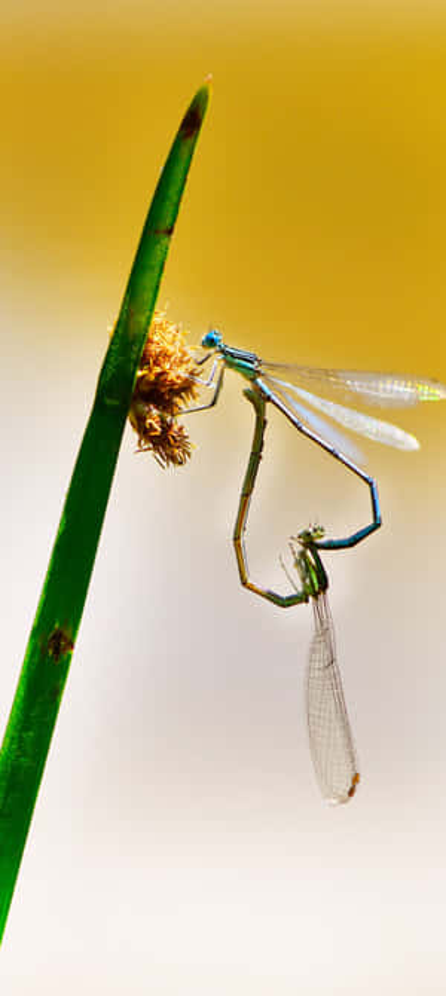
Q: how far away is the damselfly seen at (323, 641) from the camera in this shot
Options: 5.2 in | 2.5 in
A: 5.2 in
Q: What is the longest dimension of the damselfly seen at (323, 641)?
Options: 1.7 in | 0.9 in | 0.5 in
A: 1.7 in
